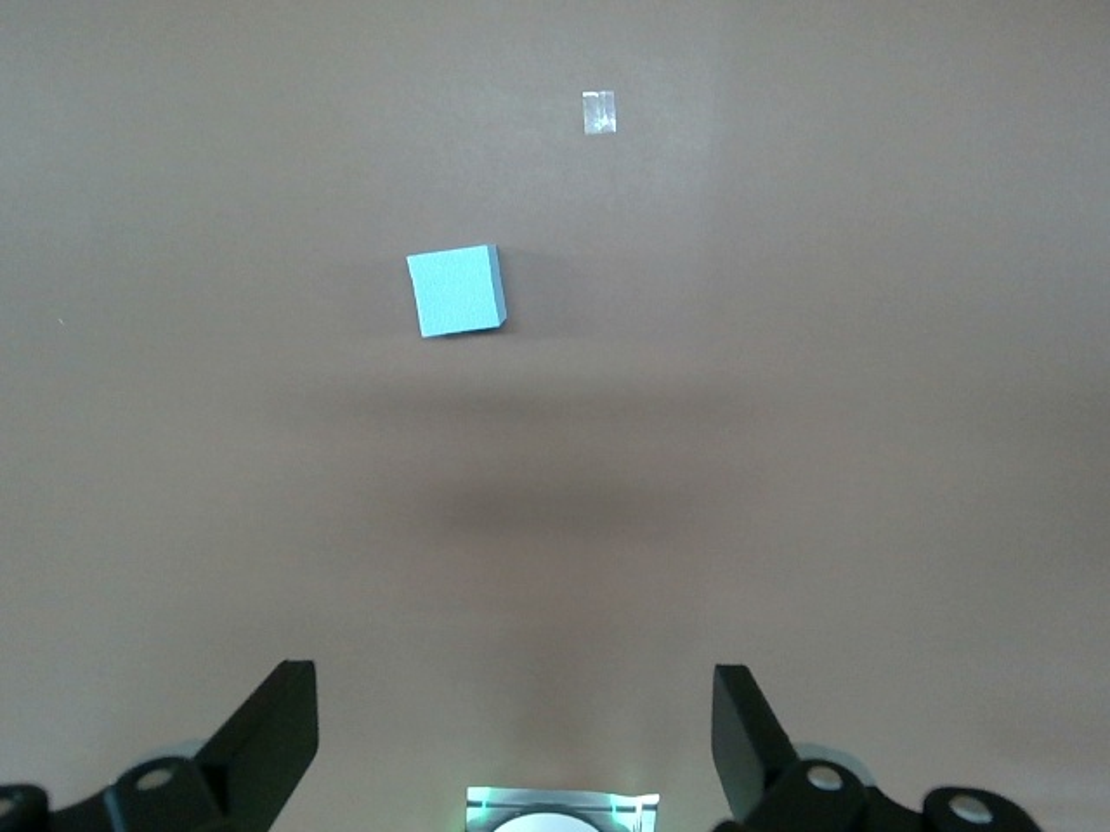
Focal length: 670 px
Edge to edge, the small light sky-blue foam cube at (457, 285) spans 65 millimetres.
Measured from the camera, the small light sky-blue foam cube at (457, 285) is 499 millimetres away.
